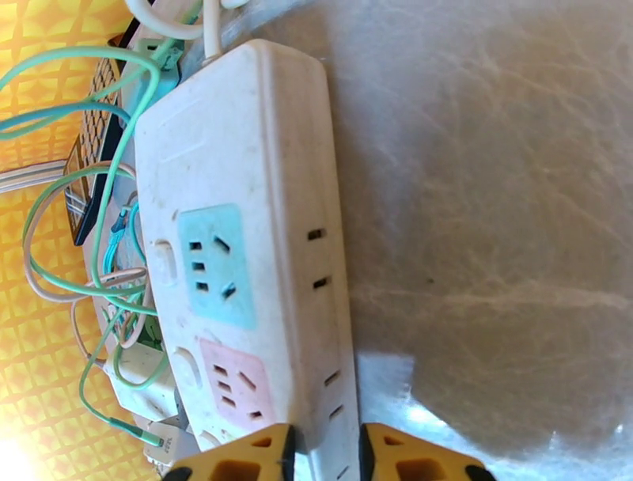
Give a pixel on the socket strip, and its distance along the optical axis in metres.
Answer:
[237, 262], 0.086 metres

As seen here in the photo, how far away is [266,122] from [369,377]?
0.273ft

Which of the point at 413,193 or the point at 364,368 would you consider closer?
the point at 413,193

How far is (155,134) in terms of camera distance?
101mm

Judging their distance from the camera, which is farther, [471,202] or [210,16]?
[210,16]

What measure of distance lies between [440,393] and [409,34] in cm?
10.2

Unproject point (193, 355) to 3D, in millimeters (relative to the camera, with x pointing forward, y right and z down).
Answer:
(111, -49, 35)

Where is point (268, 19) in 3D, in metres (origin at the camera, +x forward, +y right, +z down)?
(0.101, -0.022, -0.092)

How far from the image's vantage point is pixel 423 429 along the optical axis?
9.4cm

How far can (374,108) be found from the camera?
0.084 metres

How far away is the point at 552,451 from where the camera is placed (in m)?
0.066

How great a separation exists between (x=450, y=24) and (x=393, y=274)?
72 mm

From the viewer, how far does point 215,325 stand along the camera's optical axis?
0.321 ft

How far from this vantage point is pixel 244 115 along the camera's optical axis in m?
0.076

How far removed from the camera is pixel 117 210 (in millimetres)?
267

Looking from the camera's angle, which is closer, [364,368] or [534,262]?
[534,262]

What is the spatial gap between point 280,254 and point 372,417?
6.9cm

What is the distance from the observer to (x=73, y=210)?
0.905ft
